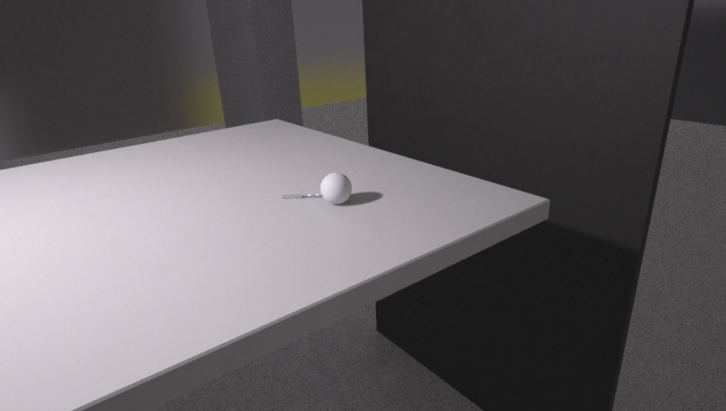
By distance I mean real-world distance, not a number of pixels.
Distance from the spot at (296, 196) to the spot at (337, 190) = 3.1 in
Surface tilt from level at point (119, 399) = 89 degrees
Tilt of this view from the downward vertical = 68 degrees
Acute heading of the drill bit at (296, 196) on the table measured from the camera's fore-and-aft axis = 86 degrees
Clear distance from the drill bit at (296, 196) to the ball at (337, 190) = 0.4 in
